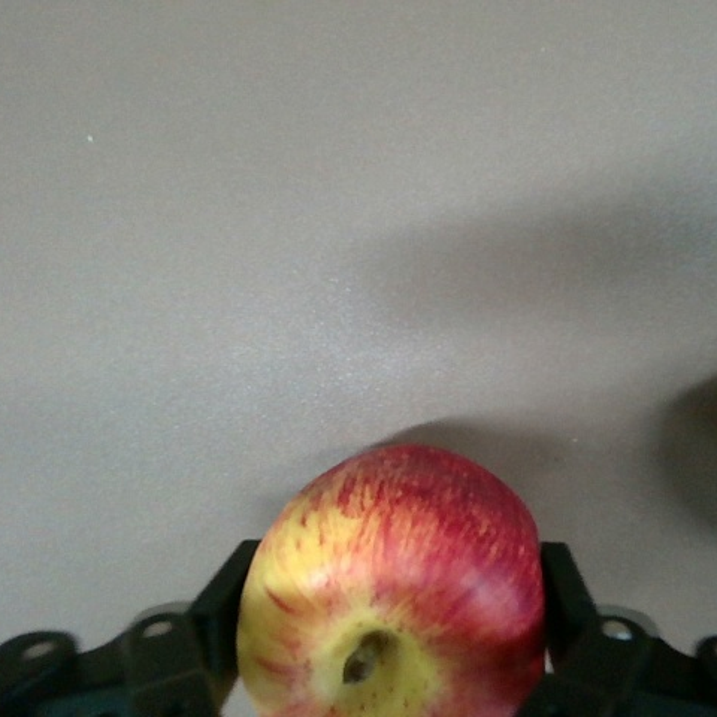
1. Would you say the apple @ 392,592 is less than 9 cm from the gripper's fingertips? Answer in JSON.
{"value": true}
